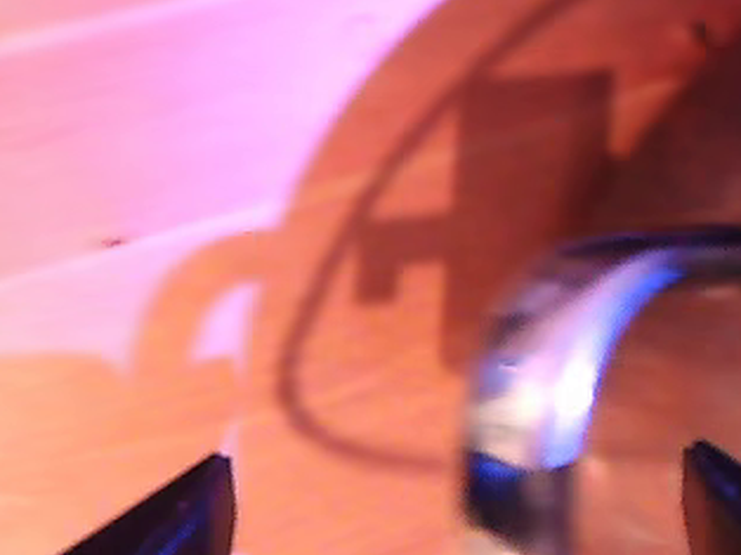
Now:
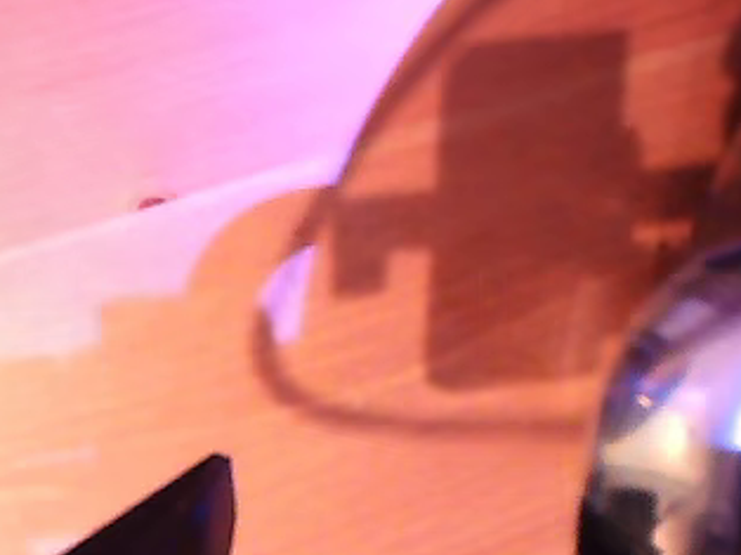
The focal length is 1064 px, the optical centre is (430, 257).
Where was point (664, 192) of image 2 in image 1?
[553, 237]
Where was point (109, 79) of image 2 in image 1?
[78, 138]
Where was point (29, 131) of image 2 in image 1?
[7, 182]
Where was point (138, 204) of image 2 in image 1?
[99, 245]
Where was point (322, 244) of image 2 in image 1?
[260, 280]
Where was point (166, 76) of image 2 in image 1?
[127, 136]
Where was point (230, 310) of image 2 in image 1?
[179, 338]
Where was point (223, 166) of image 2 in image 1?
[175, 213]
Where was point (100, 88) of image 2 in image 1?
[70, 146]
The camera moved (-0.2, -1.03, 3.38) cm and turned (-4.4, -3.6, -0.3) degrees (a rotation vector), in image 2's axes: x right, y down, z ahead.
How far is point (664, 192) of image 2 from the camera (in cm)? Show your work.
Same point in image 1: (553, 237)
Lens distortion: small
Corrected for the turn = (553, 237) rotated by (4.4, 3.6, 0.3) degrees = (622, 155)
Parallax in x = 622 - 664 = -42 px
Pixels from centre = 622 - 430 = 192 px
Depth = (focal length * move right - pixels from centre * move ahead) / parallax = (1064 * (-0.2) - 192 * 3.38) / (-42) = (-212.8 - 648.96) / (-42) = -861.76 / (-42) = 20.5 cm
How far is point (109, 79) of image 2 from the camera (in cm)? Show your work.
Same point in image 1: (78, 138)
Lens distortion: small
Corrected for the turn = (78, 138) rotated by (4.4, 3.6, 0.3) degrees = (148, 56)
Parallax in x = 148 - 109 = 39 px
Pixels from centre = 148 - 430 = -282 px
Depth = (focal length * move right - pixels from centre * move ahead) / parallax = (1064 * (-0.2) - (-282) * 3.38) / 39 = (-212.8 - (-953.16)) / 39 = 740.36 / 39 = 19.0 cm
